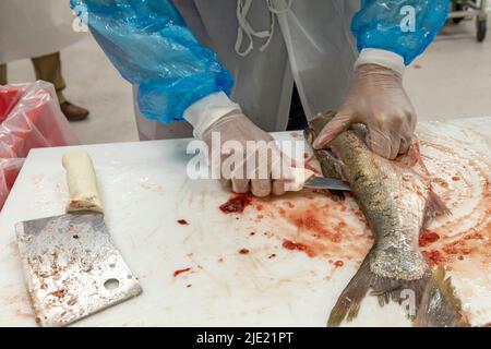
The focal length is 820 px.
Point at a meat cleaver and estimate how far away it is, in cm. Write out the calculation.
Position in the image: (74, 255)
Edge pixels: (70, 323), (76, 151)
Span in the image = √((76 - 70)² + (323 - 151)²) = 172 px
Actual span ≈ 25.6 cm
Distance = focal length · actual span / span in the image = 820 · 25.6 / 172 = 122.0 cm
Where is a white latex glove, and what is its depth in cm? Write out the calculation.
Position in the image: (375, 111)
Edge pixels: (369, 146), (385, 68)
Span in the image = √((385 - 369)² + (146 - 68)²) = 80 px
Actual span ≈ 14.2 cm
Distance = focal length · actual span / span in the image = 820 · 14.2 / 80 = 145.6 cm
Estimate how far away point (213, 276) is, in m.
1.22
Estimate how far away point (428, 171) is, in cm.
143.2
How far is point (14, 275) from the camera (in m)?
1.23
